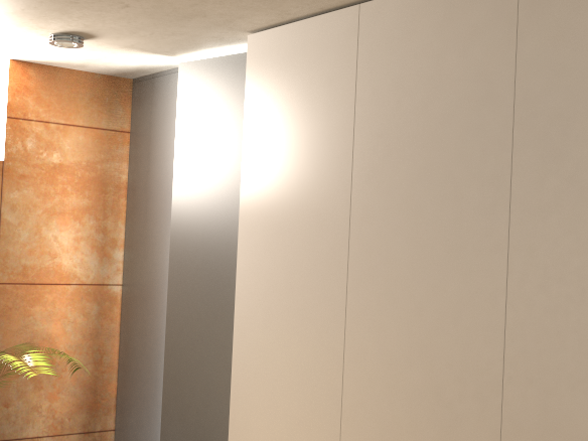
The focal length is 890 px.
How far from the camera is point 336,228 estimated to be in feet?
12.1

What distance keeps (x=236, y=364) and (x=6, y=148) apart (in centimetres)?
203

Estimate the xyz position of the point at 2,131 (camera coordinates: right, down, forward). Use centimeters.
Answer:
(-171, -52, 522)

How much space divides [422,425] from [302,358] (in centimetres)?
73

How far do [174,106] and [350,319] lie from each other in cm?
217

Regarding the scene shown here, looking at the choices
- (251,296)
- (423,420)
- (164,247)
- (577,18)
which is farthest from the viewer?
(164,247)

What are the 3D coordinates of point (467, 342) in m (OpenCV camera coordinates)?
(0.60, 0.42, 3.11)

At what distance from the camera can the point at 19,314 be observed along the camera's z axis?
5235mm

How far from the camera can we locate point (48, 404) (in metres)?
5.35

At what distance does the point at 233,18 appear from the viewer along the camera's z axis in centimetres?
403

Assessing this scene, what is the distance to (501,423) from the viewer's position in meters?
2.97

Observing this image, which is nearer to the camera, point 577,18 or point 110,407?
point 577,18

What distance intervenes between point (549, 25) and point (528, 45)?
0.32 ft

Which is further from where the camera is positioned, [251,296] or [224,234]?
[224,234]

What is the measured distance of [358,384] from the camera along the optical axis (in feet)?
11.6

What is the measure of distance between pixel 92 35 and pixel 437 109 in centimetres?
204

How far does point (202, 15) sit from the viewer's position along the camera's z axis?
4.00 m

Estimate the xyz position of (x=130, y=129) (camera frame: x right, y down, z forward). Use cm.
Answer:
(-104, -58, 567)

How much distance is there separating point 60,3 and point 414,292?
199 centimetres

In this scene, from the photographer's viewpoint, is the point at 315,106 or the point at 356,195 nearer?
the point at 356,195

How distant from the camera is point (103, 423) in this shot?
18.3ft

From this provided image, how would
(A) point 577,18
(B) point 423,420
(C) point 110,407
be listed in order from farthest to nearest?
1. (C) point 110,407
2. (B) point 423,420
3. (A) point 577,18

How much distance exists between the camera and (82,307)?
548 cm
